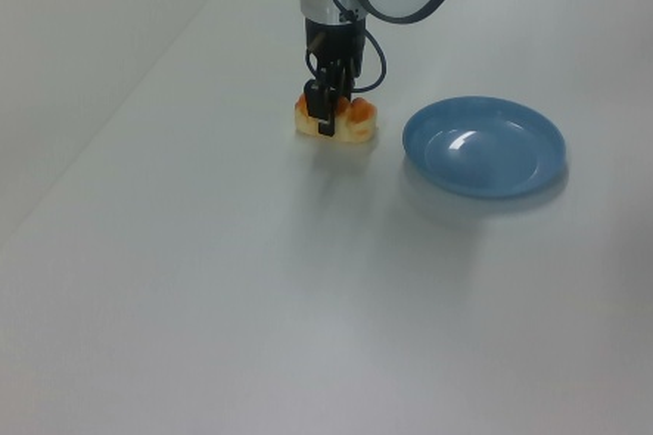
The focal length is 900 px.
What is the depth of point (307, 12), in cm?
107.1
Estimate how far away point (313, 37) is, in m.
1.095
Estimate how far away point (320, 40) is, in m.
1.089
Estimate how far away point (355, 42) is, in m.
1.093
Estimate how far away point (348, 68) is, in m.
1.158
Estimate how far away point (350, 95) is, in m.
1.204
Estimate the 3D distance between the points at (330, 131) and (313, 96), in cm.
8.3
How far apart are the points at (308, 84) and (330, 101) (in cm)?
5.3
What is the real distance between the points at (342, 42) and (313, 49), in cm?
4.1
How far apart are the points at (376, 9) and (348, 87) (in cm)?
27.4
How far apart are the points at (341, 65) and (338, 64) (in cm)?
0.5
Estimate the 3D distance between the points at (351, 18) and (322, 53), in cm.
7.0
